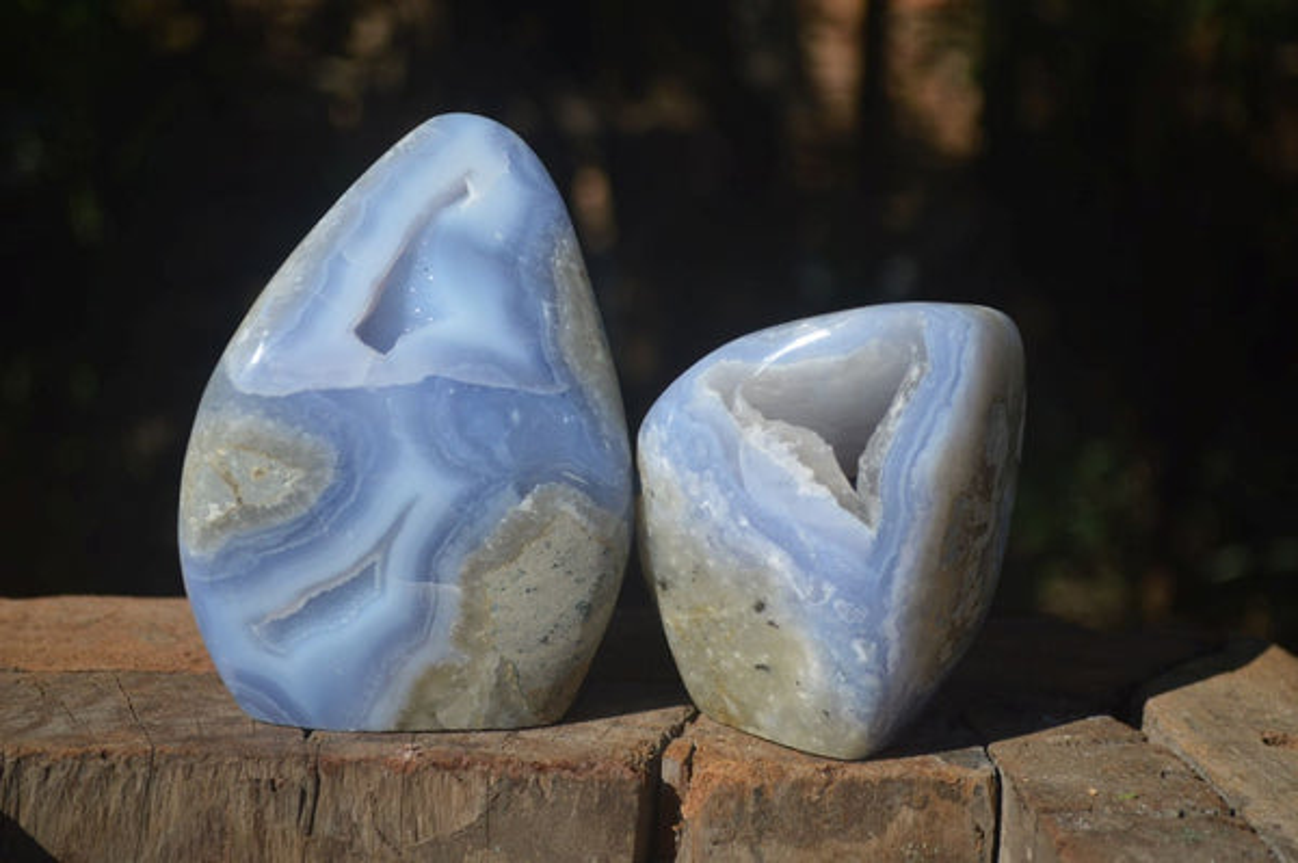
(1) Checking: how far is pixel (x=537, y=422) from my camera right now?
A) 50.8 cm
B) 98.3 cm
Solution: A)
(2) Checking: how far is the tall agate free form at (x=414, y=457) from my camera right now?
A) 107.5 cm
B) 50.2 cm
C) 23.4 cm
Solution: B)
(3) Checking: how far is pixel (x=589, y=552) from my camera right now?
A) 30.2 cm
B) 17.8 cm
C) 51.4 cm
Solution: C)
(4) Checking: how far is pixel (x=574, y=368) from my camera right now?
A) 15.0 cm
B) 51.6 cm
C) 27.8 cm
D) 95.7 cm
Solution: B)
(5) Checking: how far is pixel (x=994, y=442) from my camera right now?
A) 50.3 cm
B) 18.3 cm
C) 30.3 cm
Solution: A)
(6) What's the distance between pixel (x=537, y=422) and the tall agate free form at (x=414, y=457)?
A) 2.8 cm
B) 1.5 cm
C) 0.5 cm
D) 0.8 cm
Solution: A)
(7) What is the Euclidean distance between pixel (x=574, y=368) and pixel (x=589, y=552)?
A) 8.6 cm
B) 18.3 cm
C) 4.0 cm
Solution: C)
